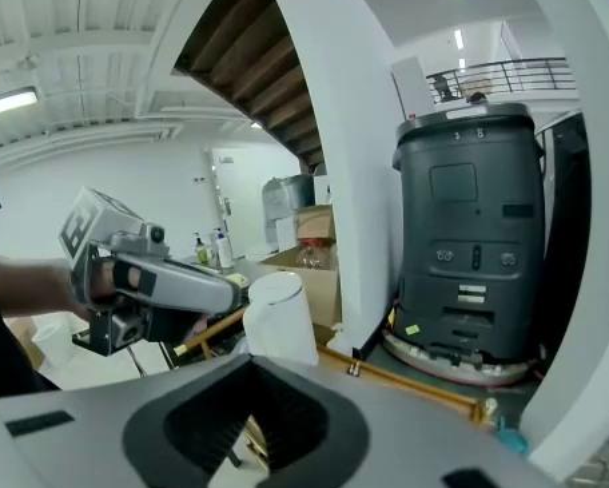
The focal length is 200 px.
How much distance separates the camera from point (253, 161)? (Unit: metres) Roughly is fine.

3.7 m

What's the range from the camera to point (269, 103)? (Unit: metres) Roughly is fine.

2.0 m

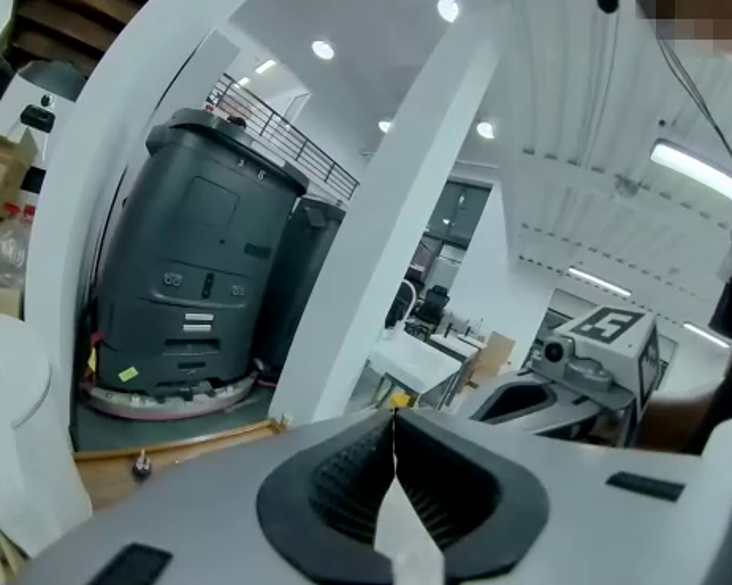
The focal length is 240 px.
How much distance separates the camera from point (403, 417)? (Unit: metres) Roughly is fine.

0.1 m

What's the range from the camera to point (553, 252)? (Unit: metres) Roughly is fine.

3.8 m

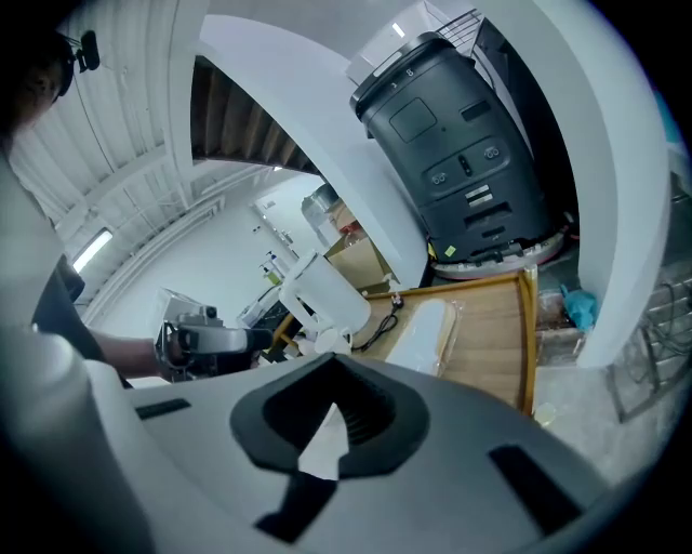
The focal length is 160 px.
How much distance separates the camera from point (199, 261)? (Unit: metres) Roughly is fine.

2.5 m

What's the range from the camera to point (255, 223)? (Unit: metres) Roughly is fine.

3.1 m

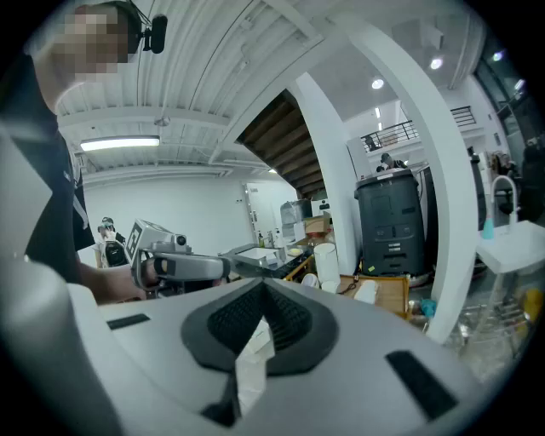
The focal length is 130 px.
How much distance separates the camera from point (190, 238)? (Unit: metres) Roughly is fine.

2.8 m

What's the range from the camera to point (251, 100)? (Unit: metres) Roughly is fine.

1.3 m

